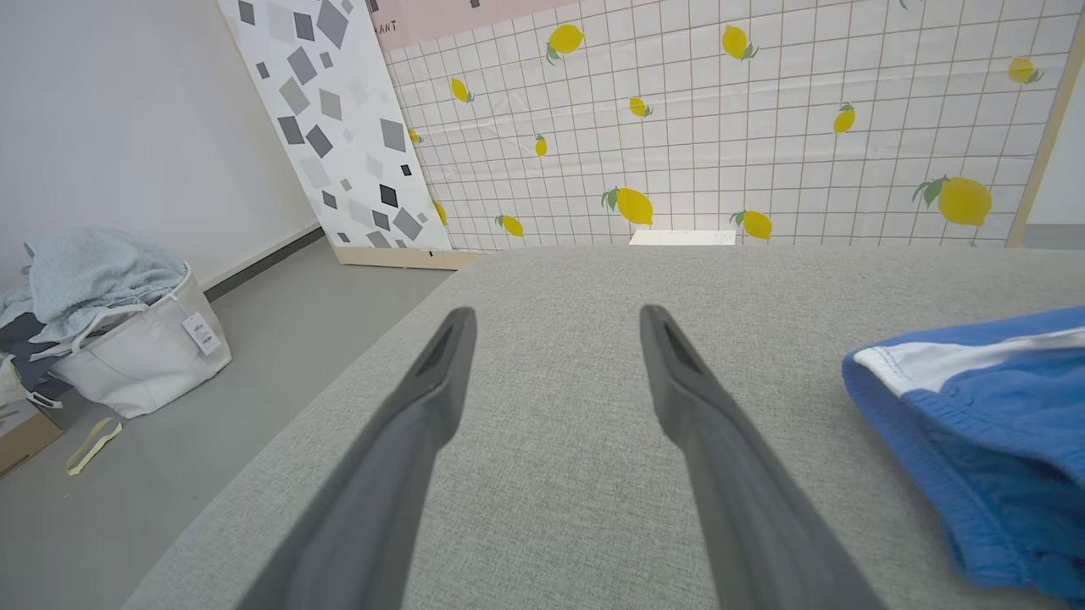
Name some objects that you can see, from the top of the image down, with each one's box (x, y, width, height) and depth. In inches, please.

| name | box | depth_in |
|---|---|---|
| light blue towel | [0, 228, 186, 115] | 36.1 |
| white fabric basket | [51, 264, 180, 155] | 39.7 |
| beige strap | [65, 418, 58, 58] | 38.7 |

